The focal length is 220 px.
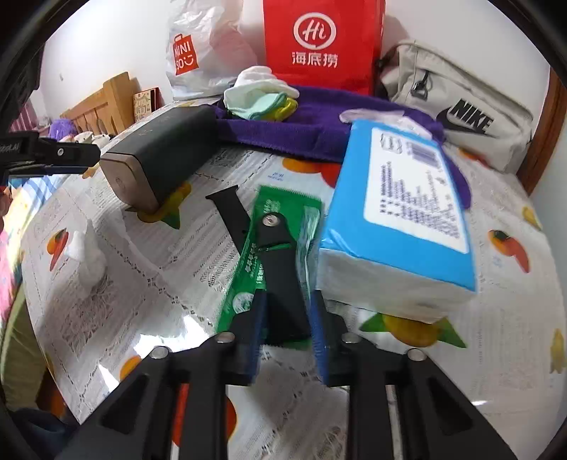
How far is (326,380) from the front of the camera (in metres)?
0.062

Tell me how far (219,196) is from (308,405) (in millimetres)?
181

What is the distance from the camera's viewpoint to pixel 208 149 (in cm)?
22.3

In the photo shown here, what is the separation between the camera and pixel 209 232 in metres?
0.167

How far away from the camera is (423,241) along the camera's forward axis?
9.1 centimetres

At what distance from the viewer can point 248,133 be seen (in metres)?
0.220

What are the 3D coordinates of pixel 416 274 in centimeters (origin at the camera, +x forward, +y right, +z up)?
(8.3, 5.6, -1.5)

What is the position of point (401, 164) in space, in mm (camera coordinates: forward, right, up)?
(127, 76, 52)

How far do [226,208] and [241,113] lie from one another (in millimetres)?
139

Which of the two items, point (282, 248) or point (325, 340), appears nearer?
point (325, 340)

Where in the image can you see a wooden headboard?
(103, 103)

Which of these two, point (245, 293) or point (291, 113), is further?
point (291, 113)

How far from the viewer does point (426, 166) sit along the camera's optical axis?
12.8 centimetres

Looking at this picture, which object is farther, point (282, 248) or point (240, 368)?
point (282, 248)

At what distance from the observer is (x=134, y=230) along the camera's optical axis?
168 millimetres

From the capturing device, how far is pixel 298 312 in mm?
109

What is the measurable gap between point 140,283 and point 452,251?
7.99 inches

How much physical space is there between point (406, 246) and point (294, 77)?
0.444 m
